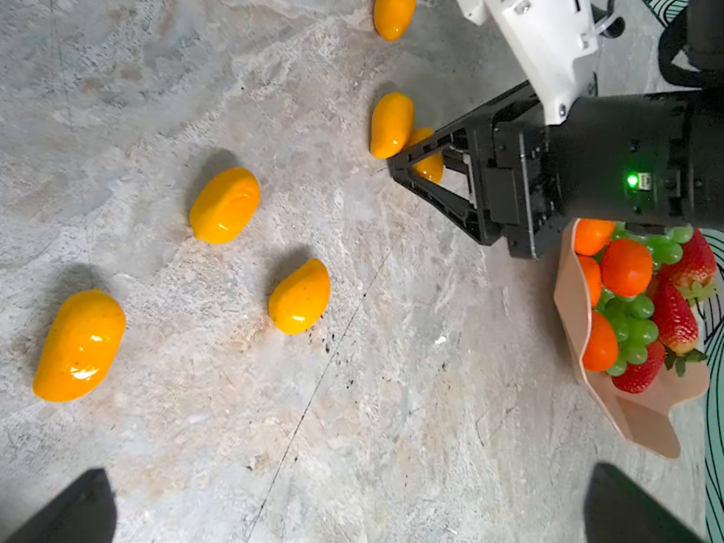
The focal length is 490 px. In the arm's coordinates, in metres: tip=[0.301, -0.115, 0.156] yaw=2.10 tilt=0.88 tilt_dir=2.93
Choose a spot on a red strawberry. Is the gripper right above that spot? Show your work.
Red strawberry: pixel (638, 375)
Where the gripper would land: (127, 371)
Offset right in the image ≈ 0.391 m
Offset up in the image ≈ -0.041 m
Image right, in the arm's axes = (cos(yaw), sin(yaw)) = (cos(2.10), sin(2.10)) = (-0.505, 0.863)
Image up, in the arm's axes = (-sin(yaw), cos(yaw)) = (-0.863, -0.505)
Move = offset right * image right + offset up * image up = 0.391 * (-0.505, 0.863) + (-0.041) * (-0.863, -0.505) = (-0.162, 0.358) m
Target = tip + move = (0.301, -0.115) + (-0.162, 0.358) = (0.139, 0.243) m
Distance to move = sqrt((-0.162)^2 + 0.358^2) = 0.393 m
Lined up (within 0.02 m)? 0.393 >= 0.02, so no
